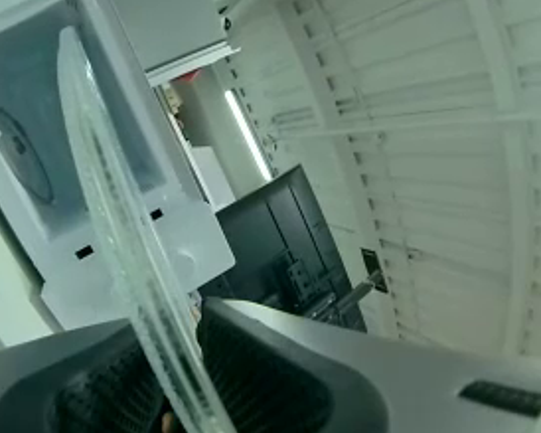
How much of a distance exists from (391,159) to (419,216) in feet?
1.805

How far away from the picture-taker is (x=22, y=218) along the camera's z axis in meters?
0.291

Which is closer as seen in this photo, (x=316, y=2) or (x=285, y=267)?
(x=285, y=267)

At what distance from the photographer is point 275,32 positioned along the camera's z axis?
8.093 feet

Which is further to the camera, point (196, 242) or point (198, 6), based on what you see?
point (198, 6)

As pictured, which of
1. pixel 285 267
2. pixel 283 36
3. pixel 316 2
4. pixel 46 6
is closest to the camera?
pixel 46 6

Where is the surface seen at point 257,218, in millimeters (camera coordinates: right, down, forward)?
(-54, 10, 1323)

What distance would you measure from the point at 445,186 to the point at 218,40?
2.033m

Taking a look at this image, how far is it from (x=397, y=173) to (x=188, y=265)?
250.7 centimetres

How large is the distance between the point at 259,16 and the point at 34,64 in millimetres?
2552

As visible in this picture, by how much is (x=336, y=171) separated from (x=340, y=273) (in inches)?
62.01

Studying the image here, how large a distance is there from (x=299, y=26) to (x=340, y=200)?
1729mm

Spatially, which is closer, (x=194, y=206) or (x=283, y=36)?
(x=194, y=206)

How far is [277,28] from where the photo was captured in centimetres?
241.0

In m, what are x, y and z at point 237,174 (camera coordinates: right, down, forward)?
(-0.384, -0.501, 3.617)

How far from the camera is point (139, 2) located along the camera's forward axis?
72.9cm

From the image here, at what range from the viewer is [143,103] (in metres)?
0.336

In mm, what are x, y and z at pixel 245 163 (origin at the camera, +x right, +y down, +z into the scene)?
(-286, -645, 3615)

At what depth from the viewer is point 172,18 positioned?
808 mm

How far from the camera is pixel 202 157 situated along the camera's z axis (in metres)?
3.562

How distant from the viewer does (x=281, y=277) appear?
138.2 centimetres

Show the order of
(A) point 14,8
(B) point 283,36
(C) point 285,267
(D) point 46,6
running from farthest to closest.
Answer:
(B) point 283,36 → (C) point 285,267 → (D) point 46,6 → (A) point 14,8

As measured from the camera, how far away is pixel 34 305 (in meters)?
0.301
